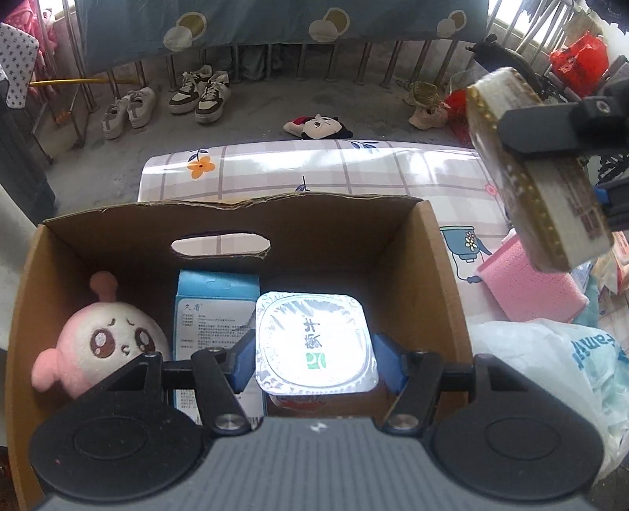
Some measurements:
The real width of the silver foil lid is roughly 2 inches.
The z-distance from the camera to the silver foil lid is 5 inches.
